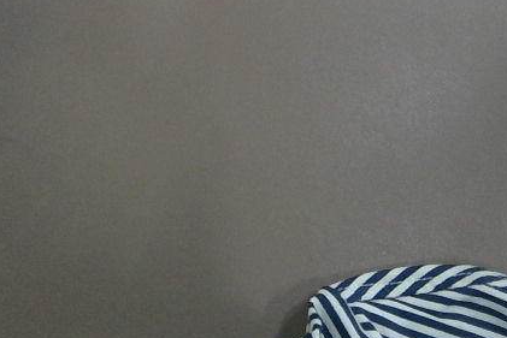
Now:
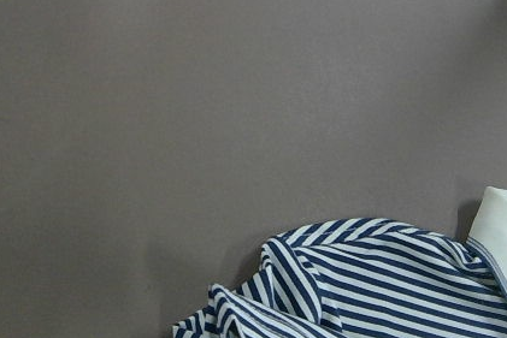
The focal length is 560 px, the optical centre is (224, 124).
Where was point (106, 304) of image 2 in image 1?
out of view
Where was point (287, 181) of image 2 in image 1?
[345, 215]
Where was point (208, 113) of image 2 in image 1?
[251, 132]
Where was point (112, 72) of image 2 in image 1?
[139, 84]
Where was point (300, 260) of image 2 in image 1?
[358, 320]
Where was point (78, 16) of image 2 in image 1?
[104, 18]
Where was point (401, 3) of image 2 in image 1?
out of view
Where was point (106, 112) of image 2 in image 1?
[129, 131]
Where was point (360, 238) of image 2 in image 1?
[437, 291]
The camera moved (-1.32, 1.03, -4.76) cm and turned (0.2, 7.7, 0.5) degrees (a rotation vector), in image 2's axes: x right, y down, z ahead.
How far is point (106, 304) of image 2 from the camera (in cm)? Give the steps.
Same point in image 1: out of view, so can't triangulate
Estimated depth ≈ 23.5 cm
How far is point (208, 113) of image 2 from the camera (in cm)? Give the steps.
Same point in image 1: (251, 132)
Lens distortion: small
With the camera's turn undone = (251, 132) rotated by (-0.2, -7.7, -0.5) degrees = (176, 134)
Disparity in x = 176 - 208 = -32 px
Pixels from centre = 176 - 224 = -48 px
Depth = (focal length * move right - pixels from centre * move ahead) / disparity = (560 * (-1.32) - (-48) * (-4.76)) / (-32) = (-739.2 - 228.48) / (-32) = -967.68 / (-32) = 30.2 cm
